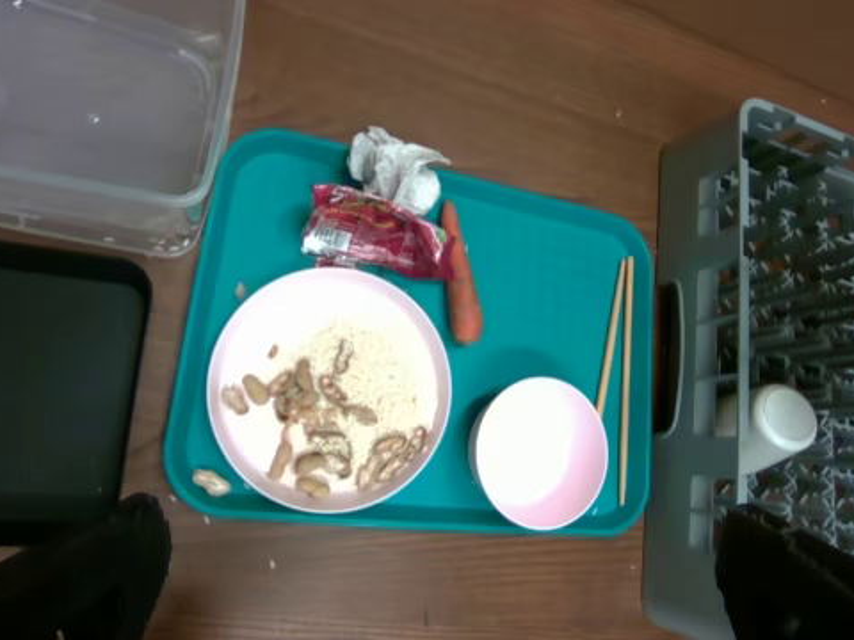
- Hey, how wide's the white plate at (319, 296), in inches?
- 7.3 inches
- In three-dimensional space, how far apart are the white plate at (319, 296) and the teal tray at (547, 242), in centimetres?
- 22.8 centimetres
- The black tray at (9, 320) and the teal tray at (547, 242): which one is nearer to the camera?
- the black tray
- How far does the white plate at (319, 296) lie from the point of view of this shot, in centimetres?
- 45.5 centimetres
